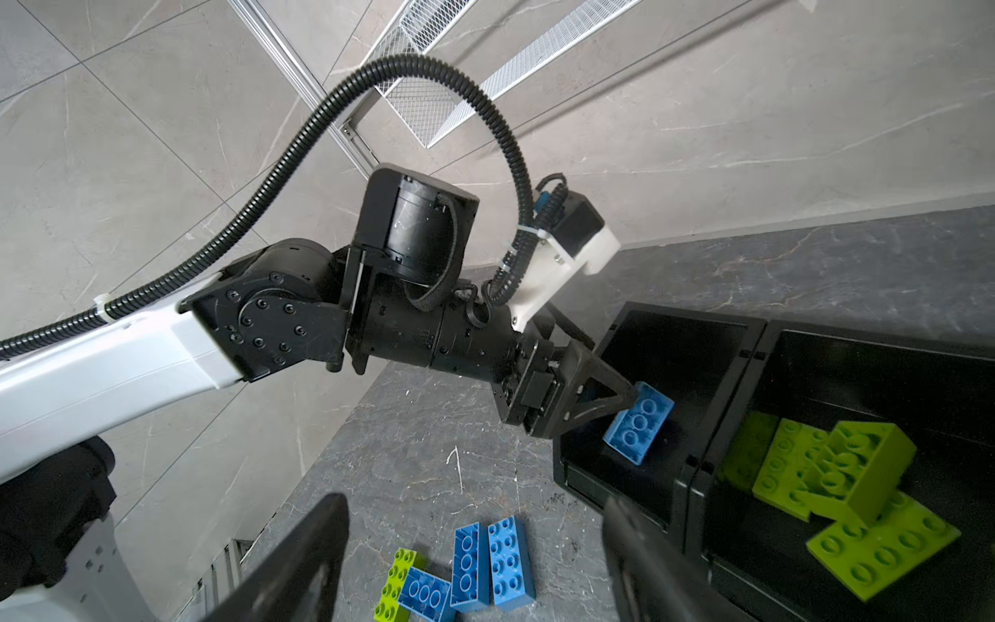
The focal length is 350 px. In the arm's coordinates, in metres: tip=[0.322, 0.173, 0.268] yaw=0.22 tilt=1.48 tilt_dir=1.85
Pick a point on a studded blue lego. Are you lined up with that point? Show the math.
Studded blue lego: at (630, 435)
Going straight down, the gripper lands: below the image
Offset right in the image ≈ 0.032 m
Offset up in the image ≈ 0.151 m
Image right, in the arm's axes = (cos(yaw), sin(yaw)) = (cos(0.22), sin(0.22)) = (0.976, 0.218)
Image up, in the arm's axes = (-sin(yaw), cos(yaw)) = (-0.218, 0.976)
Move = offset right × image right + offset up × image up = 0.032 × (0.976, 0.218) + 0.151 × (-0.218, 0.976) = (-0.002, 0.154) m
Target = tip + move = (0.322, 0.173) + (-0.002, 0.154) = (0.320, 0.327) m
Distance to move = √((-0.002)² + 0.154²) = 0.154 m
Lined up (within 0.02 m)? 0.154 ≥ 0.02, so no
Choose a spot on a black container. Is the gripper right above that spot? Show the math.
Black container: at (820, 377)
Going straight down, the gripper lands: below the image
Offset right in the image ≈ 0.172 m
Offset up in the image ≈ 0.135 m
Image right, in the arm's axes = (cos(yaw), sin(yaw)) = (cos(0.22), sin(0.22)) = (0.976, 0.218)
Image up, in the arm's axes = (-sin(yaw), cos(yaw)) = (-0.218, 0.976)
Move = offset right × image right + offset up × image up = 0.172 × (0.976, 0.218) + 0.135 × (-0.218, 0.976) = (0.138, 0.169) m
Target = tip + move = (0.322, 0.173) + (0.138, 0.169) = (0.460, 0.342) m
Distance to move = √(0.138² + 0.169²) = 0.218 m
Lined up (within 0.02 m)? 0.218 ≥ 0.02, so no
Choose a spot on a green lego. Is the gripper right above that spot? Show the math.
Green lego: at (862, 463)
Going straight down, the gripper lands: below the image
Offset right in the image ≈ 0.155 m
Offset up in the image ≈ 0.082 m
Image right, in the arm's axes = (cos(yaw), sin(yaw)) = (cos(0.22), sin(0.22)) = (0.976, 0.218)
Image up, in the arm's axes = (-sin(yaw), cos(yaw)) = (-0.218, 0.976)
Move = offset right × image right + offset up × image up = 0.155 × (0.976, 0.218) + 0.082 × (-0.218, 0.976) = (0.133, 0.114) m
Target = tip + move = (0.322, 0.173) + (0.133, 0.114) = (0.455, 0.287) m
Distance to move = √(0.133² + 0.114²) = 0.175 m
Lined up (within 0.02 m)? 0.175 ≥ 0.02, so no
